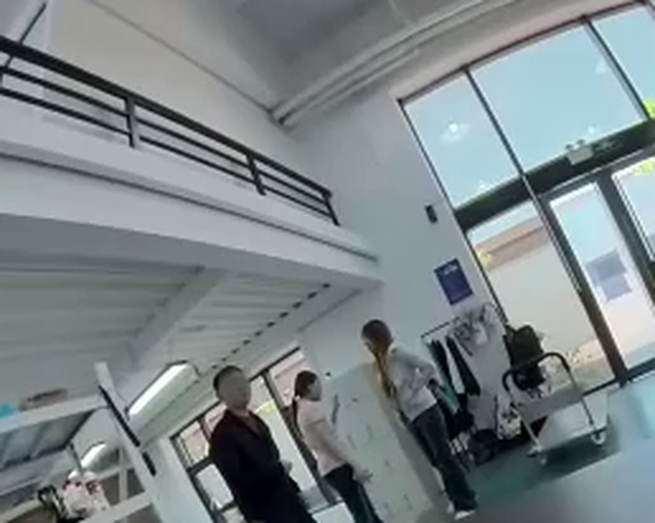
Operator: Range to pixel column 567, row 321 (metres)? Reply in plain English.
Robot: About 3.58 m.
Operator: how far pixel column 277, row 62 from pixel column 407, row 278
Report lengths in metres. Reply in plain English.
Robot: ~3.31 m
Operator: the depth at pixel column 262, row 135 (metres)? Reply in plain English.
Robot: It's 4.74 m away.
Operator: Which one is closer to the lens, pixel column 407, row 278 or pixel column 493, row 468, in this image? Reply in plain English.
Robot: Pixel column 493, row 468 is closer.
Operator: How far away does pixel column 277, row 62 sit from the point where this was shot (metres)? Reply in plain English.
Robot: 5.35 m, roughly.
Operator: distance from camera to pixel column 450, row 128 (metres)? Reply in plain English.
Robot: Its depth is about 4.68 m.
